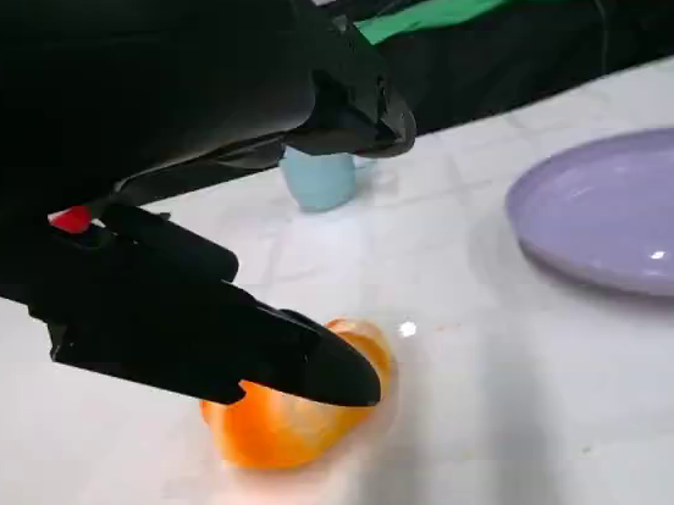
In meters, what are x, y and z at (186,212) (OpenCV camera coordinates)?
(-0.197, -0.052, 0.622)

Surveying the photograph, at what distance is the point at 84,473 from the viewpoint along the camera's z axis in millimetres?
280

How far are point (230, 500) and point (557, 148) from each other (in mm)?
424

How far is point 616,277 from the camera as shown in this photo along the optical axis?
263mm

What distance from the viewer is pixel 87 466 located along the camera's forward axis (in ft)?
0.931

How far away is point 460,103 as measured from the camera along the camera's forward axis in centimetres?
79.2

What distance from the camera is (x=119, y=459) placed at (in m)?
0.281

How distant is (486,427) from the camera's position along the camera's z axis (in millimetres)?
233

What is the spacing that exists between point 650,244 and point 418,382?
177 millimetres

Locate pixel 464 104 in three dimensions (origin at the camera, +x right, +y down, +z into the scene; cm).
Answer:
(20.9, -24.5, 79.3)

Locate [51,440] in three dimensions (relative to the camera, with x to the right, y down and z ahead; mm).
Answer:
(-190, 126, 313)

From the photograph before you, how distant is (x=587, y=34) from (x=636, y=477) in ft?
2.368

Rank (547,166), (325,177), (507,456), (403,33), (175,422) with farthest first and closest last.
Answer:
1. (403,33)
2. (325,177)
3. (547,166)
4. (175,422)
5. (507,456)

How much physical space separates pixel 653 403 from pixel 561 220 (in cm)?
16.3

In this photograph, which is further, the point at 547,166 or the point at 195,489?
the point at 547,166

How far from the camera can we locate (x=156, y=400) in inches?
12.52

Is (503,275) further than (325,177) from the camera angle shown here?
No

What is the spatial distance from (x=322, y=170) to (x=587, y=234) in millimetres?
246

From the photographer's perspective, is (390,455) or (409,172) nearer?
(390,455)

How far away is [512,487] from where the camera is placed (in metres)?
0.205

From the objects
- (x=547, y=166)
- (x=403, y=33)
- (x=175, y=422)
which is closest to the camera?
(x=175, y=422)

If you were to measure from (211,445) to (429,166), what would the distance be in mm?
370

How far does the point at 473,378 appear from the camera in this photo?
26.1 centimetres
